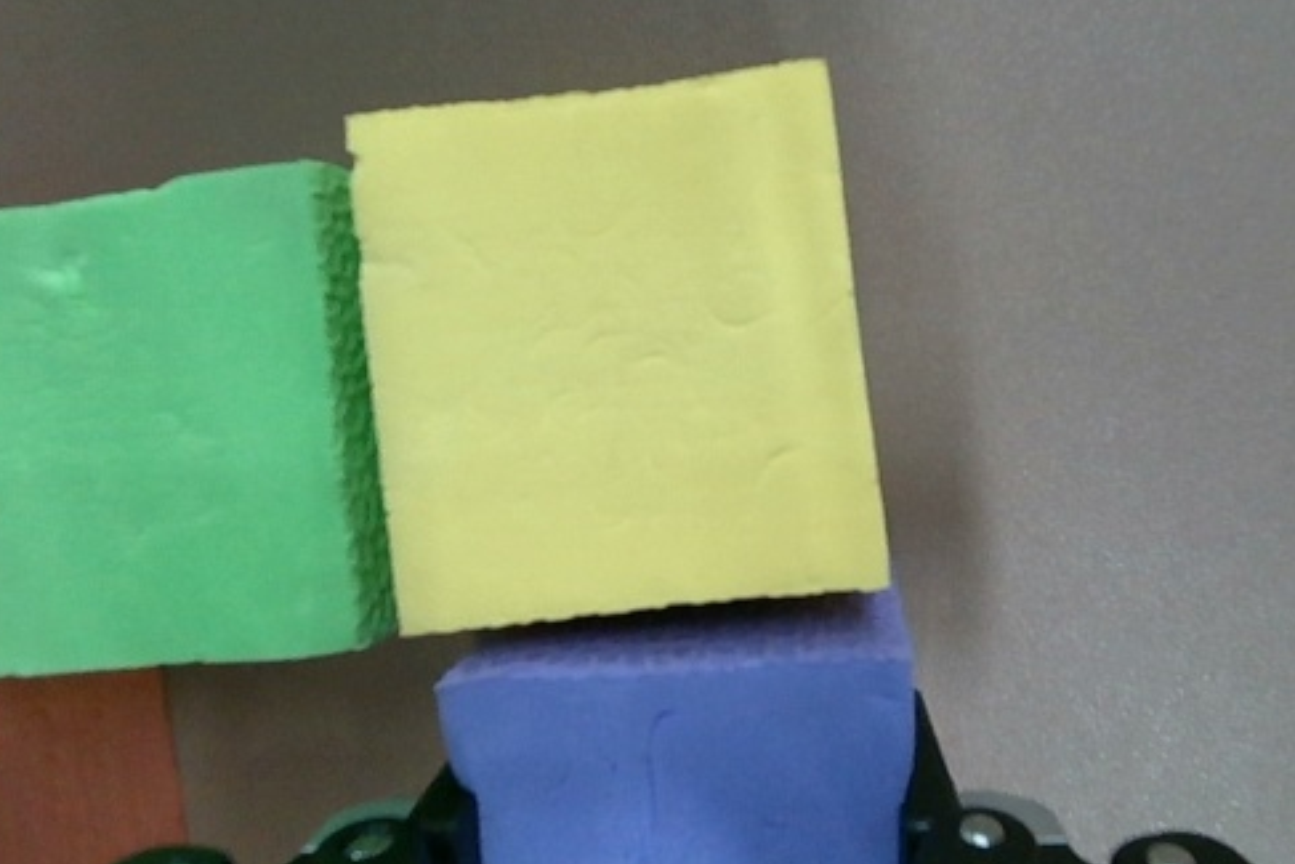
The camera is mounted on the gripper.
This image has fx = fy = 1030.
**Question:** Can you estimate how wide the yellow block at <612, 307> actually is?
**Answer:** I'd put it at 0.058 metres.

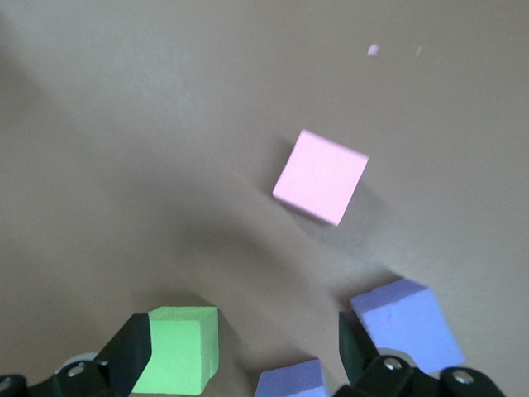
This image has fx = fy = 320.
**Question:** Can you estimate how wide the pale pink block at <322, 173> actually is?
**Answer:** I'd put it at 0.059 metres.

